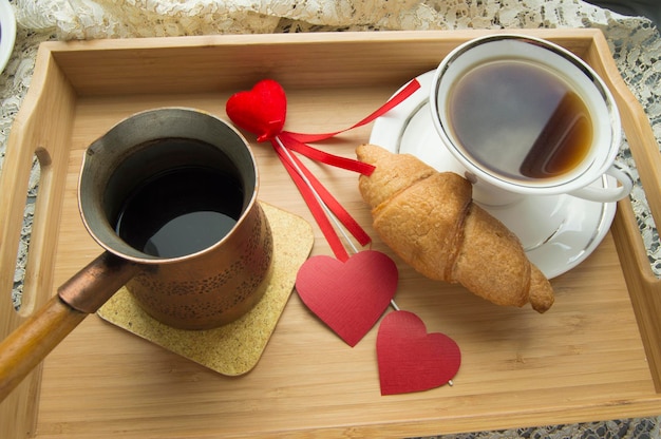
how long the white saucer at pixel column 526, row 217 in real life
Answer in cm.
13.9

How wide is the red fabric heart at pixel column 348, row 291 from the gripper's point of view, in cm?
5.4

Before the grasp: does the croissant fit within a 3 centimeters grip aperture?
no

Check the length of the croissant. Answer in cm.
13.1

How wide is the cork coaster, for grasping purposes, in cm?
9.5

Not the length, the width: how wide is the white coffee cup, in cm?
9.5

